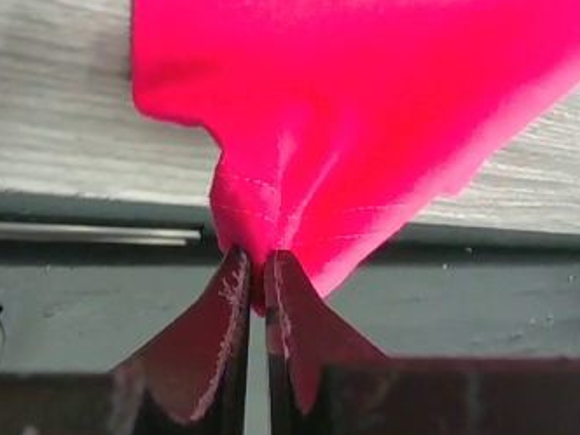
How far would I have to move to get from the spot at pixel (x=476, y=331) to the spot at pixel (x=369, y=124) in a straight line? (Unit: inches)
6.9 inches
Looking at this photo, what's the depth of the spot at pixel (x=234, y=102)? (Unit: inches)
7.4 inches
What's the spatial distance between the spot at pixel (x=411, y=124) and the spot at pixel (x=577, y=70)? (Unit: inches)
3.3 inches
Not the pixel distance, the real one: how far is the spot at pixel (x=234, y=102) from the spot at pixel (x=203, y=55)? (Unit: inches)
0.6 inches
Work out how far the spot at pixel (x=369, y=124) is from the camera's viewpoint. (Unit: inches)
8.6 inches
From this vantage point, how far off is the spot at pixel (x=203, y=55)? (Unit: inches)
7.1 inches
